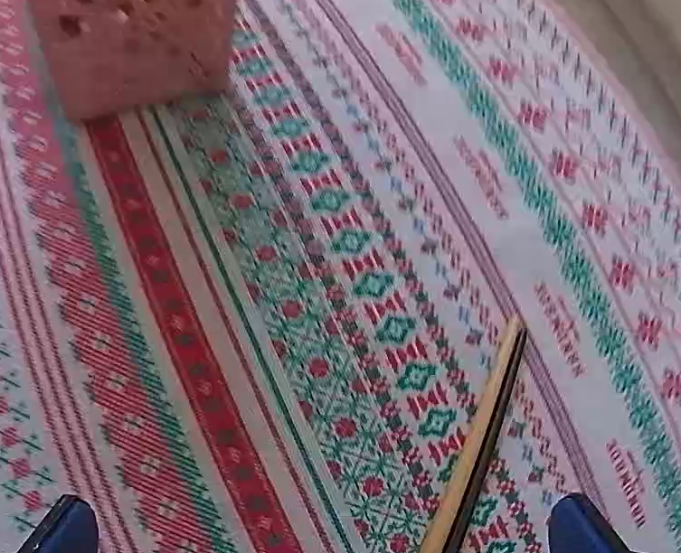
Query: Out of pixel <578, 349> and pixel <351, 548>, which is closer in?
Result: Pixel <351, 548>
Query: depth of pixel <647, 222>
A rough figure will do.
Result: 0.25 m
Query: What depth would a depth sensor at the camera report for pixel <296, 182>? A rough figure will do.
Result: 0.21 m
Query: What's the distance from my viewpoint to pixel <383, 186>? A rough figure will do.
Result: 0.22 m
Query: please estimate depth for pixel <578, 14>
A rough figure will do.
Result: 0.74 m
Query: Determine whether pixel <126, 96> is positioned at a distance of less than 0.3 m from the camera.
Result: Yes
